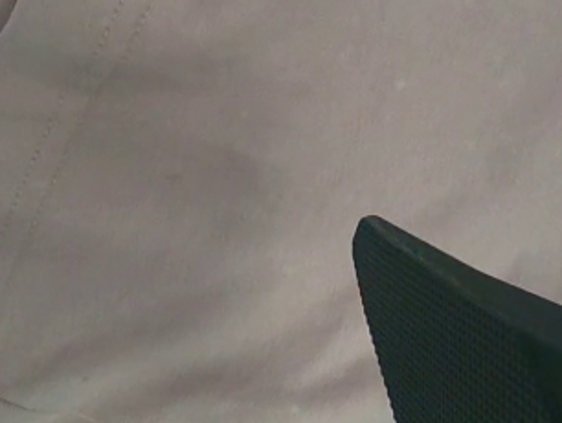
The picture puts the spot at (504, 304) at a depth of 10.4 cm.
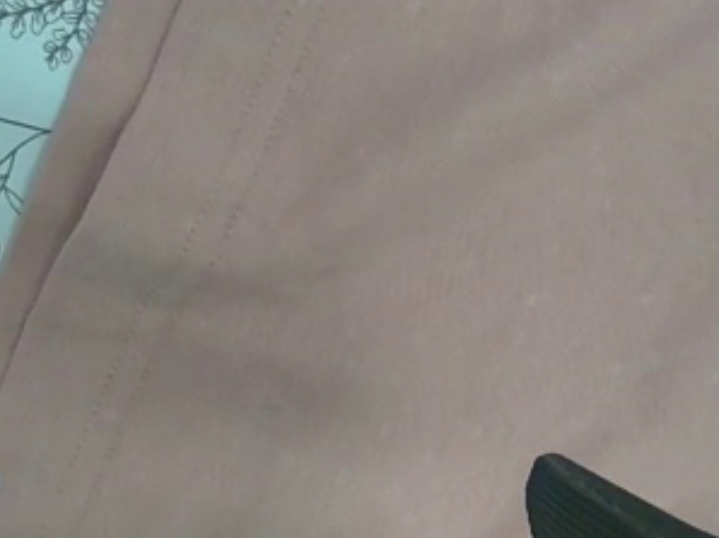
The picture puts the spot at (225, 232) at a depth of 19.3 cm.
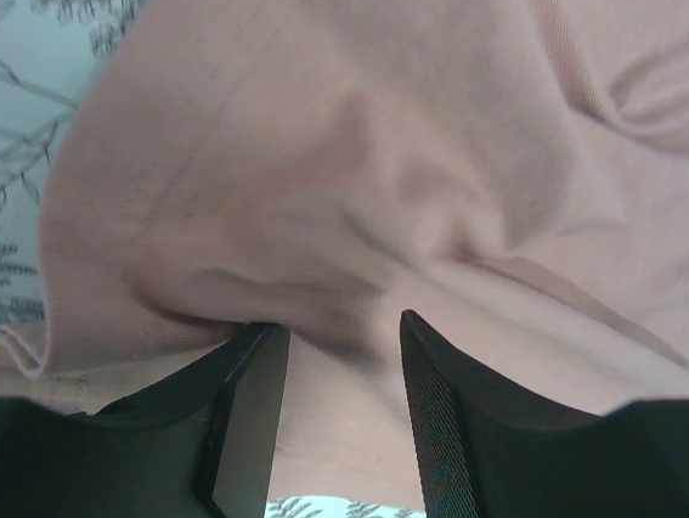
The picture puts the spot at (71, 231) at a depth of 12.0 cm.
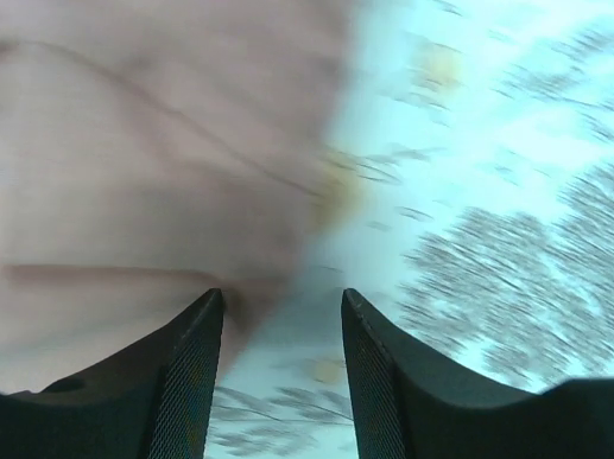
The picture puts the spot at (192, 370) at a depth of 10.1 cm.
